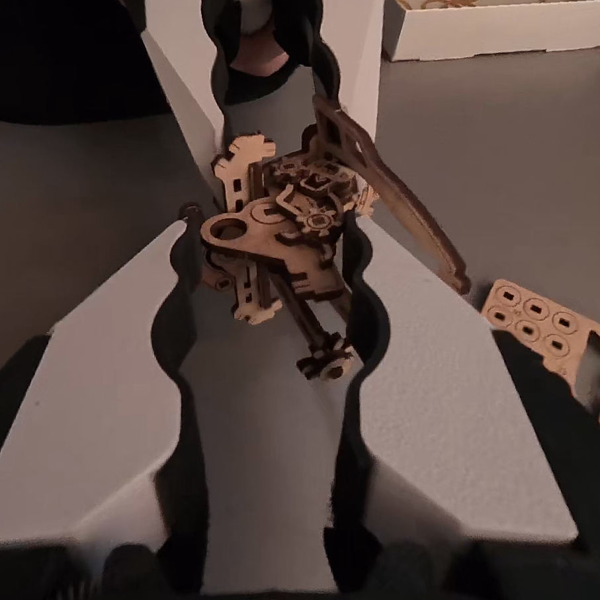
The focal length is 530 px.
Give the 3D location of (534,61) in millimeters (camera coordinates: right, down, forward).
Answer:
(151, -156, 343)

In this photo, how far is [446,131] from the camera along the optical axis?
0.972 feet

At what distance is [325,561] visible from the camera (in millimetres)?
176

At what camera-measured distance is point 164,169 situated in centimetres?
25.7

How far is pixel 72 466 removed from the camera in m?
0.07

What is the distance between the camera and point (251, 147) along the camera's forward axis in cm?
15.0

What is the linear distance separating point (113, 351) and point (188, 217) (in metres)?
0.06

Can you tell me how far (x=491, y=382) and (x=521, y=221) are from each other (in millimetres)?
203

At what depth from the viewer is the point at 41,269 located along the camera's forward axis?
0.720 feet

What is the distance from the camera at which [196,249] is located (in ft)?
0.43

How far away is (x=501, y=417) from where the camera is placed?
8.0 cm

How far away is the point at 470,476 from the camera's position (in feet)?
0.24

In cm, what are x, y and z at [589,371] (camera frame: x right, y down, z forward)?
(11.7, 2.8, 22.6)

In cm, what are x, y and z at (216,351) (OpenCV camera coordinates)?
(-3.4, 1.9, 21.0)
